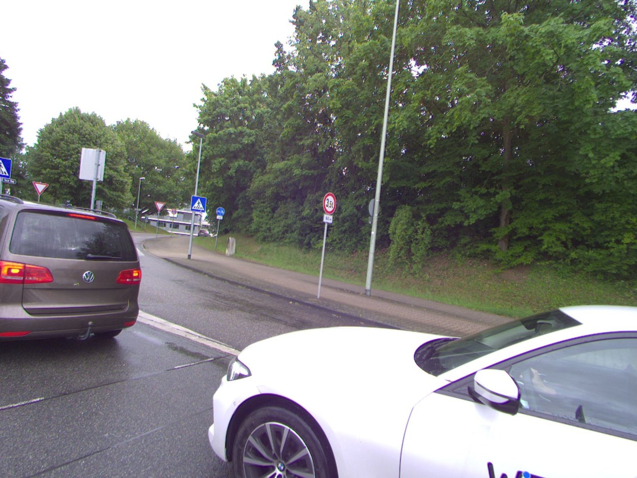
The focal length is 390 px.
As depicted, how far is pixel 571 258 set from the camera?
14831 millimetres

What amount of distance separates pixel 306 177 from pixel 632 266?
46.6 feet

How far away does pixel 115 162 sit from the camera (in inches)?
2145

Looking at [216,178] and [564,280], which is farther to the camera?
[216,178]

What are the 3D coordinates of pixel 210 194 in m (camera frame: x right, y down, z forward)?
(-9.05, -3.56, 32.48)

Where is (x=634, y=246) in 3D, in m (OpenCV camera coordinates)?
(10.25, 0.25, 13.13)

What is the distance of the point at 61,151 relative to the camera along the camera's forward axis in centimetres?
4832

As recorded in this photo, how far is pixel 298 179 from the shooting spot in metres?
20.9

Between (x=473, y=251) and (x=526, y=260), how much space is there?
2.10m

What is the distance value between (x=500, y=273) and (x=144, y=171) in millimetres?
68799

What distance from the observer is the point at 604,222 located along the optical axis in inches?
546

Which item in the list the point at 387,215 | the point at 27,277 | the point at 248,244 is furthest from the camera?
the point at 248,244

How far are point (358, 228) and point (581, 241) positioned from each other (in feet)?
32.7

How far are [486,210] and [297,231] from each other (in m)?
11.0

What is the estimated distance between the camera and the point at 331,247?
70.2 feet

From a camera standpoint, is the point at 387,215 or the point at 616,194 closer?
the point at 616,194

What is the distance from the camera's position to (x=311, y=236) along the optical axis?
22.7 metres

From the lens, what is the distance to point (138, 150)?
69609mm

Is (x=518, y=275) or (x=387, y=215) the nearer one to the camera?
(x=518, y=275)

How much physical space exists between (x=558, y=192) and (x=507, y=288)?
381 cm

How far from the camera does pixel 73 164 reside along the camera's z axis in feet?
160

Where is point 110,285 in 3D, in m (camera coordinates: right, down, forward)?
(-2.37, 0.51, 4.38)

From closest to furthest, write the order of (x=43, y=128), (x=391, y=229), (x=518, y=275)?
(x=518, y=275)
(x=391, y=229)
(x=43, y=128)
